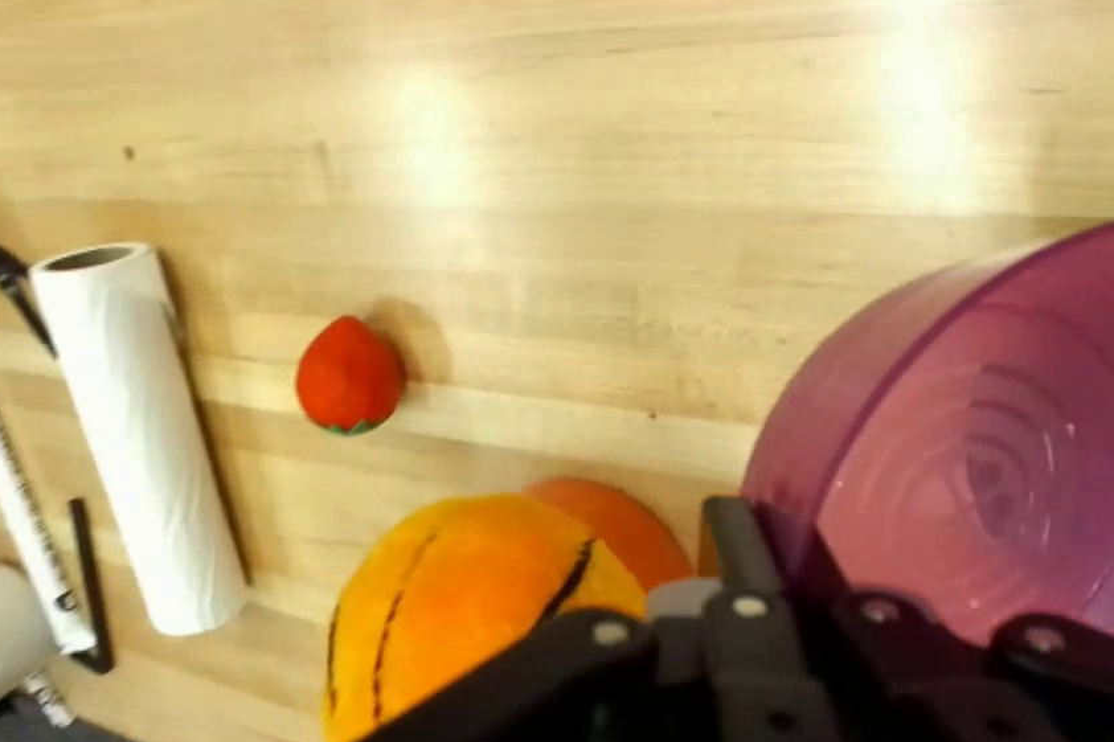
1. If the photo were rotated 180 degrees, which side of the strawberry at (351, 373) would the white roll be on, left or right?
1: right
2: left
1
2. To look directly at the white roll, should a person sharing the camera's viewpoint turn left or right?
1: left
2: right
1
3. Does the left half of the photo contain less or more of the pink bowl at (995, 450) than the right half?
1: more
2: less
2
